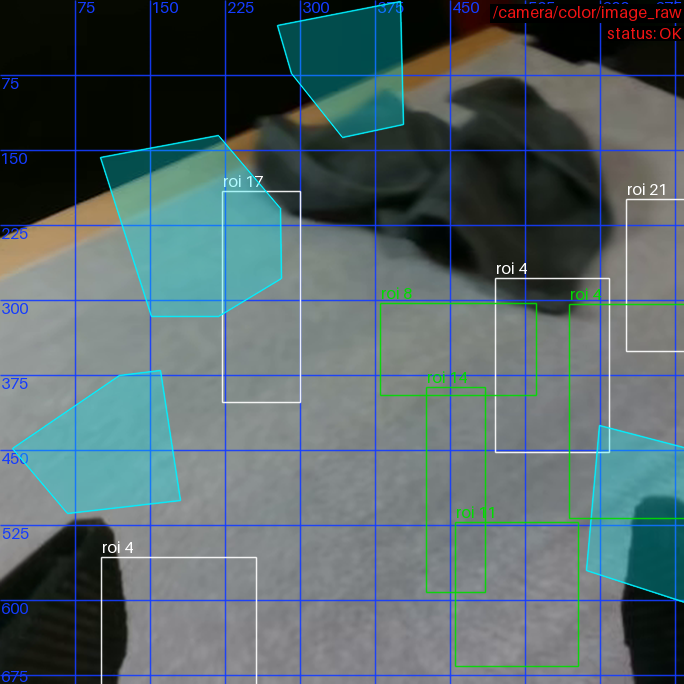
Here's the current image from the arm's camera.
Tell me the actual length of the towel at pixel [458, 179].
8.7 inches
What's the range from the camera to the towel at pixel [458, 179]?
24.1 inches
